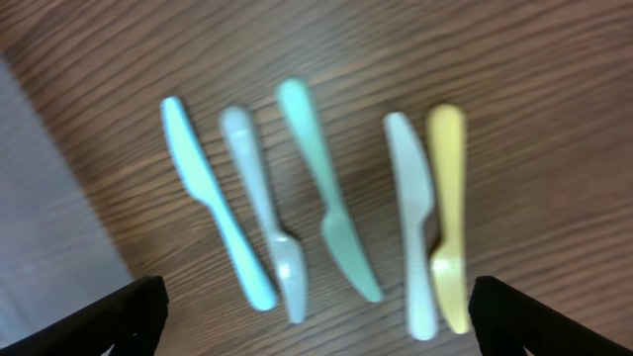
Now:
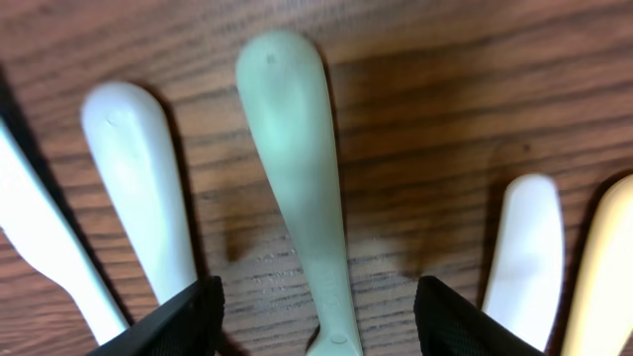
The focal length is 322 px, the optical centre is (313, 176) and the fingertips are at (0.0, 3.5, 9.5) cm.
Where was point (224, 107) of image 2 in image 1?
[273, 109]
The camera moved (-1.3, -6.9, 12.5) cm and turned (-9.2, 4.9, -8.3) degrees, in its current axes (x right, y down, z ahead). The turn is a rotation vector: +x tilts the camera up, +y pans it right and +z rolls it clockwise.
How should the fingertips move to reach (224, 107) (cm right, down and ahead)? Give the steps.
In image 1: (273, 109)
Lens distortion: small
Without the rotation = (273, 109) rotated by (9.2, -4.9, 8.3) degrees = (257, 44)
Shift in y = 44 - 107 = -63 px
Pixels from centre = 44 - 176 = -132 px
Depth = (focal length * move down - pixels from centre * move ahead) / shift = (322 * (-6.9) - (-132) * 12.5) / (-63) = (-2221.8 - (-1650)) / (-63) = -571.8 / (-63) = 9.1 cm
Right of the camera = (x - centre x) * depth / focal length = (224 - 313) * 9.1 / 322 = -2.5 cm
Down from the camera = (y - centre y) * depth / focal length = (107 - 176) * 9.1 / 322 = -1.9 cm
Offset = (right, down, depth) - fingertips = (-2.5, -1.9, 9.1) - (0.0, 3.5, 9.5) = (-2.5, -5.4, -0.4) cm
Between the fingers? no
